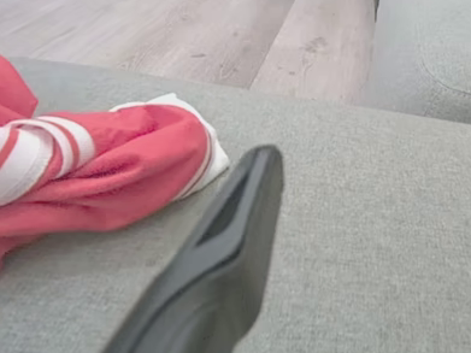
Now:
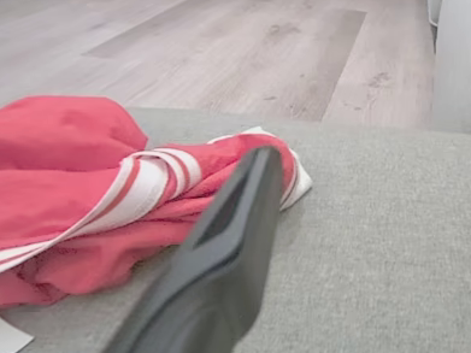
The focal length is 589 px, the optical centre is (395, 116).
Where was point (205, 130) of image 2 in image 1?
[112, 93]
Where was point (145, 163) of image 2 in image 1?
[24, 133]
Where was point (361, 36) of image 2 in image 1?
out of view
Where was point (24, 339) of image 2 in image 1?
out of view
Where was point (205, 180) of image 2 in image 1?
[100, 157]
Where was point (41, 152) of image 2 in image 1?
out of view
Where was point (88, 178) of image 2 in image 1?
out of view
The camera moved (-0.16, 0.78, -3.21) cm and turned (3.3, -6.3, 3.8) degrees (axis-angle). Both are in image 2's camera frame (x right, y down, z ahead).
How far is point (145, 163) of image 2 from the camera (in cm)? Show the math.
Match in image 1: (24, 133)
Lens distortion: too large to triangulate
Depth ≈ 28.7 cm
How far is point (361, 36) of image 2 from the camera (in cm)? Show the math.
Match in image 1: out of view, so can't triangulate
Depth ≈ 212.8 cm
